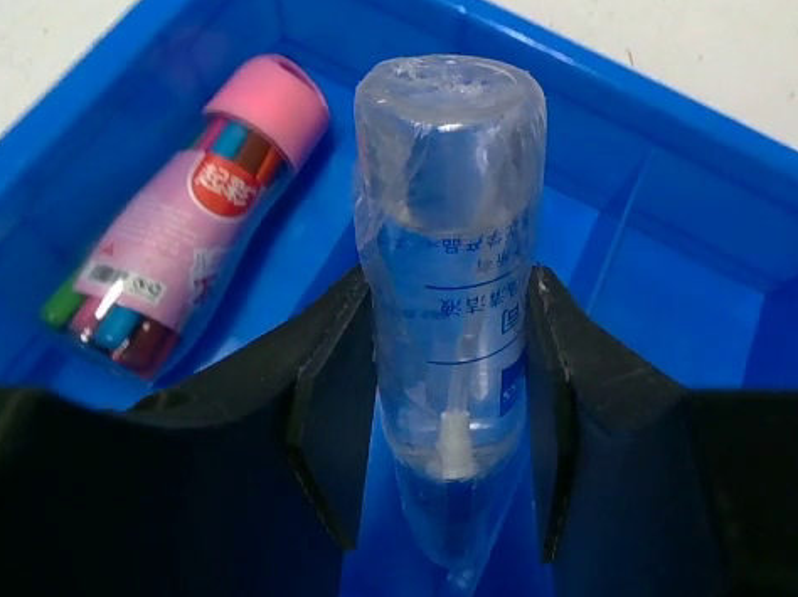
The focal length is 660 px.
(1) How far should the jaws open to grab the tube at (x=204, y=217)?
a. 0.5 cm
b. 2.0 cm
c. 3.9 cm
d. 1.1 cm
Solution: c. 3.9 cm
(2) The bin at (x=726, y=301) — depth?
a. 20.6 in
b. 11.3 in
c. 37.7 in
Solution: b. 11.3 in
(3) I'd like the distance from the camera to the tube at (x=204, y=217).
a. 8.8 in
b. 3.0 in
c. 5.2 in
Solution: a. 8.8 in
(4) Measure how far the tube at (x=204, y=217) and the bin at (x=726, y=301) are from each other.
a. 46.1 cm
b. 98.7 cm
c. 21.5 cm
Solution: c. 21.5 cm
